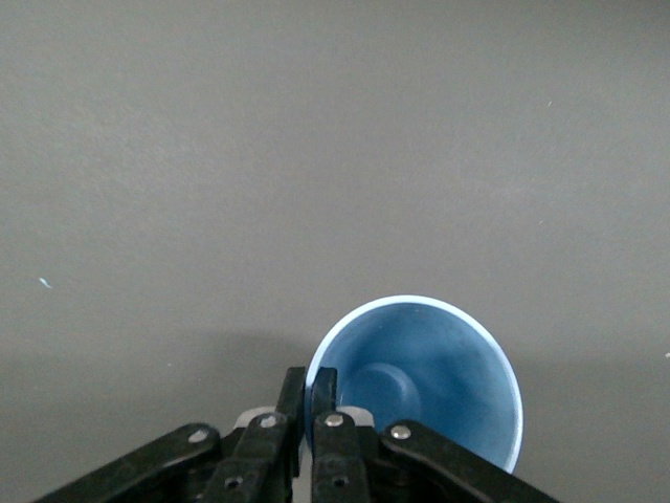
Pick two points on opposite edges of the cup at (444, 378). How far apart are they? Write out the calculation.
Physical size: about 7.8 cm
Endpoints: (317, 348), (520, 397)
Size in pixels = sqrt((520 - 317)^2 + (397 - 348)^2) = 209 px
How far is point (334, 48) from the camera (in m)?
0.282
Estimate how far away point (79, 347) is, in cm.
25.8
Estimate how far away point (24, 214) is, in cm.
25.5
